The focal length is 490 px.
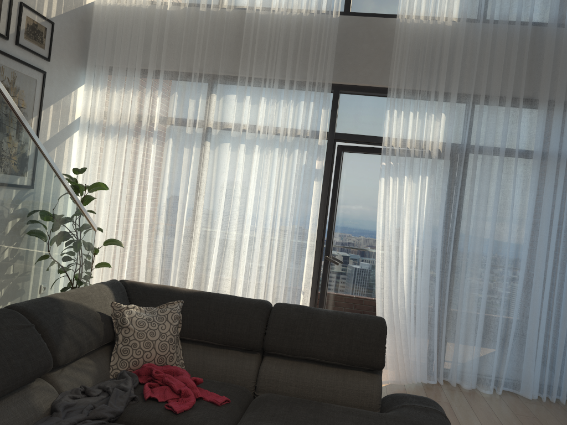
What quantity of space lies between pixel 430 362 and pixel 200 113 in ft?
9.55

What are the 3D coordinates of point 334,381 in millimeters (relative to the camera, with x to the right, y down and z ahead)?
(260, 867, 2516)

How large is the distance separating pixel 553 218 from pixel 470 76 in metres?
1.34

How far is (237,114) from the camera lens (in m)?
4.37

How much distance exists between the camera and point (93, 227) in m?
2.97

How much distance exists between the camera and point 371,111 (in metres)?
4.49

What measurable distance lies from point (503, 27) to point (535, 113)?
29.4 inches

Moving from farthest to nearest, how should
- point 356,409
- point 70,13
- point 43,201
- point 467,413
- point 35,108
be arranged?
point 70,13
point 35,108
point 467,413
point 43,201
point 356,409

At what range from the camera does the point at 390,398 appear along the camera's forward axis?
2.66m

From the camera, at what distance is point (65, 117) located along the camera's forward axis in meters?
4.48

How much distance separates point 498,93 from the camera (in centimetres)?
402

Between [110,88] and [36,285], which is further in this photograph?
[110,88]

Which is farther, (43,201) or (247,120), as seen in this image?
(247,120)

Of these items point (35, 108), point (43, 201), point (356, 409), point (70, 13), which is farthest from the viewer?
point (70, 13)

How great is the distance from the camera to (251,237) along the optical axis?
4356 mm

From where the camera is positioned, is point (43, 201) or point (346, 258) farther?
point (346, 258)

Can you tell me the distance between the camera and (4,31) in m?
3.62

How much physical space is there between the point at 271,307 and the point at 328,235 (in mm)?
1961

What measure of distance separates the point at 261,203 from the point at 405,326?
159 centimetres

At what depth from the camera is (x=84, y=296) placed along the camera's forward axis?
247 centimetres

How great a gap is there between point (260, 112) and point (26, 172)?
248 centimetres

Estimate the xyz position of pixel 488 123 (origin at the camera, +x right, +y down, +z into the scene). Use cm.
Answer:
(169, -74, 405)

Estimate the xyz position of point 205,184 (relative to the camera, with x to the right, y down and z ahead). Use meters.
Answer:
(-0.70, -0.26, 4.40)
